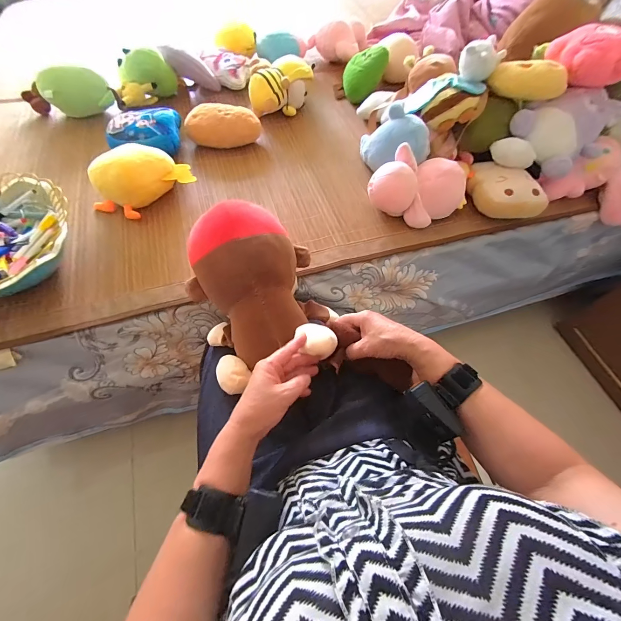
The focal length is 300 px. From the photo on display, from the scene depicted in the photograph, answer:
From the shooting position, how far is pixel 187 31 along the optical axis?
1.373 meters

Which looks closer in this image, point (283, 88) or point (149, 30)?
point (283, 88)

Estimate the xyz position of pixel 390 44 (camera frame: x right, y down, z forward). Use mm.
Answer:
(271, -903, 1029)

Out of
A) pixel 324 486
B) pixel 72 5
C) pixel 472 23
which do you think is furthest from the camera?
pixel 72 5

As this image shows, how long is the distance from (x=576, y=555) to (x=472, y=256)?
767 millimetres

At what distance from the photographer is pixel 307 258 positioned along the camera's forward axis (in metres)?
0.564

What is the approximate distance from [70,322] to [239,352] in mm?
361

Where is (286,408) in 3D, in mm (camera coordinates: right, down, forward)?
(-30, 118, 366)

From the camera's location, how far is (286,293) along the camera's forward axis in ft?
1.648

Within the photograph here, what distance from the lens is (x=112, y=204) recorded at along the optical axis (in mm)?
712

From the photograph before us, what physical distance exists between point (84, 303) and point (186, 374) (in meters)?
0.246

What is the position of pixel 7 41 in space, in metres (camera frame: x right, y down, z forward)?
(-1.225, -1.086, 1.225)

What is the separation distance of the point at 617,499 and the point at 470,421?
12.8 centimetres

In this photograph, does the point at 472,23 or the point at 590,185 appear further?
the point at 472,23

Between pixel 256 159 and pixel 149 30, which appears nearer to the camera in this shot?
pixel 256 159

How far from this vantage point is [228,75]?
1.000m

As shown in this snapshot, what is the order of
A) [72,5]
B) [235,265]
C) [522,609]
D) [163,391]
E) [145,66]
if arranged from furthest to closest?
1. [72,5]
2. [145,66]
3. [163,391]
4. [235,265]
5. [522,609]

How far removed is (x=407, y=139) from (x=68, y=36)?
158.0cm

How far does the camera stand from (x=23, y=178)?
622mm

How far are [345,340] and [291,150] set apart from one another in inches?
26.51

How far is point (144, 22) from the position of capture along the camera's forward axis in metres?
1.386

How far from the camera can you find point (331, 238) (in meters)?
0.702

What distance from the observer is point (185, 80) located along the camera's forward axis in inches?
40.67
